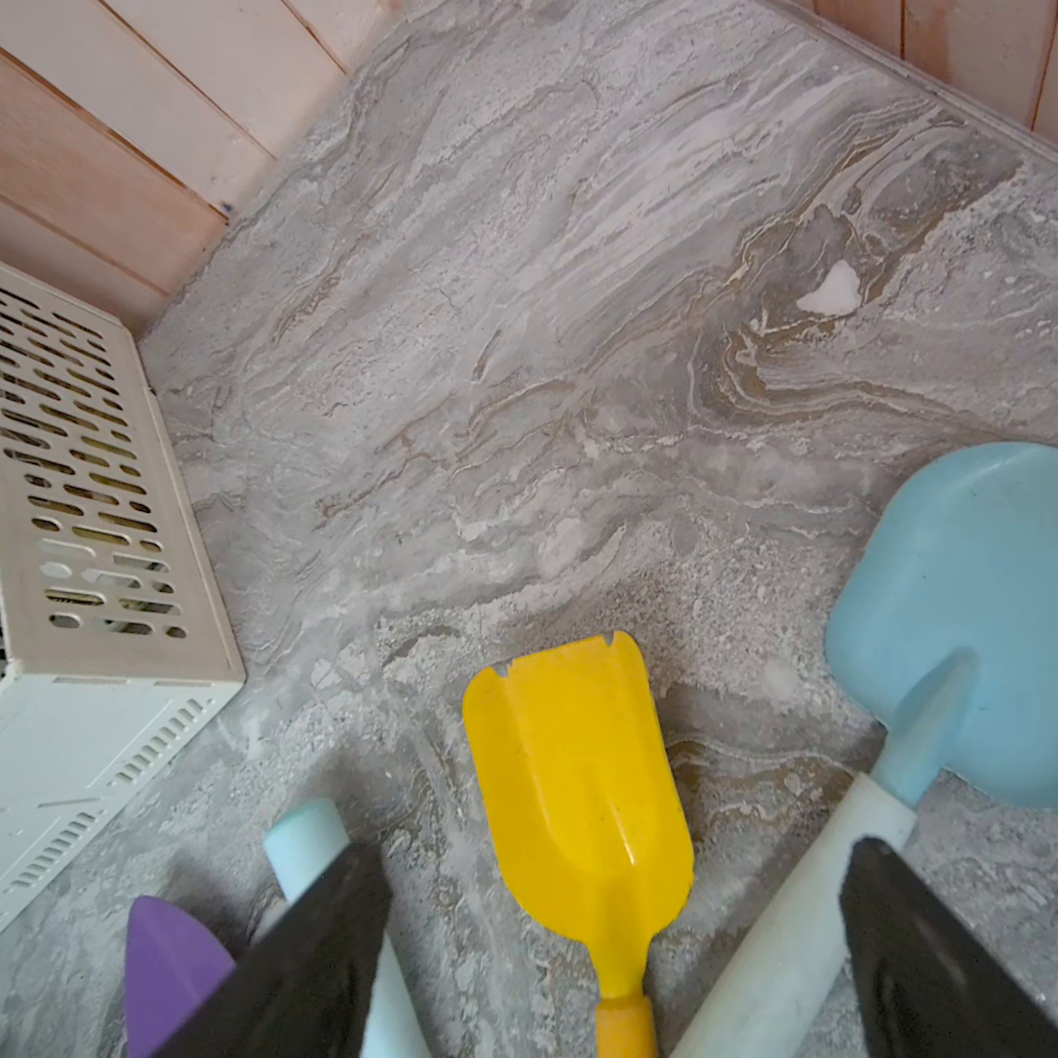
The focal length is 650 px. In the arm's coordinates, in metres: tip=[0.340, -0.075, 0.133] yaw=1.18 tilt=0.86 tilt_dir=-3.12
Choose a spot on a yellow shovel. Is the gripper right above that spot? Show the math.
Yellow shovel: pixel (583, 792)
Where the gripper would land: (796, 801)
Offset right in the image ≈ -0.071 m
Offset up in the image ≈ 0.001 m
Image right, in the arm's axes = (cos(yaw), sin(yaw)) = (cos(1.18), sin(1.18)) = (0.381, 0.925)
Image up, in the arm's axes = (-sin(yaw), cos(yaw)) = (-0.925, 0.381)
Move = offset right × image right + offset up × image up = -0.071 × (0.381, 0.925) + 0.001 × (-0.925, 0.381) = (-0.028, -0.065) m
Target = tip + move = (0.340, -0.075) + (-0.028, -0.065) = (0.312, -0.140) m
Distance to move = √((-0.028)² + (-0.065)²) = 0.071 m
Lined up (within 0.02 m)? 0.071 ≥ 0.02, so no
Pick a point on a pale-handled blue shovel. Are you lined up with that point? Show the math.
Pale-handled blue shovel: pixel (1027, 620)
Where the gripper would land: (796, 801)
Offset right in the image ≈ 0.068 m
Offset up in the image ≈ 0.047 m
Image right, in the arm's axes = (cos(yaw), sin(yaw)) = (cos(1.18), sin(1.18)) = (0.381, 0.925)
Image up, in the arm's axes = (-sin(yaw), cos(yaw)) = (-0.925, 0.381)
Move = offset right × image right + offset up × image up = 0.068 × (0.381, 0.925) + 0.047 × (-0.925, 0.381) = (-0.018, 0.081) m
Target = tip + move = (0.340, -0.075) + (-0.018, 0.081) = (0.322, 0.006) m
Distance to move = √((-0.018)² + 0.081²) = 0.083 m
Lined up (within 0.02 m)? 0.083 ≥ 0.02, so no
